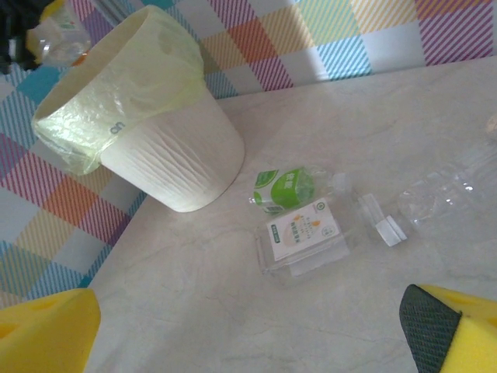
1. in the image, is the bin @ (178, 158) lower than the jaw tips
No.
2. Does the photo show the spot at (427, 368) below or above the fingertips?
The spot at (427, 368) appears below the fingertips in the photo.
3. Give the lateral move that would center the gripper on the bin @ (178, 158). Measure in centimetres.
Roughly 11.5 centimetres to the left.
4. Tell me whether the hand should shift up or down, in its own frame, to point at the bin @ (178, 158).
The gripper should go down.
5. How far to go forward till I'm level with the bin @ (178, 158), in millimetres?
About 416 millimetres, forward only.
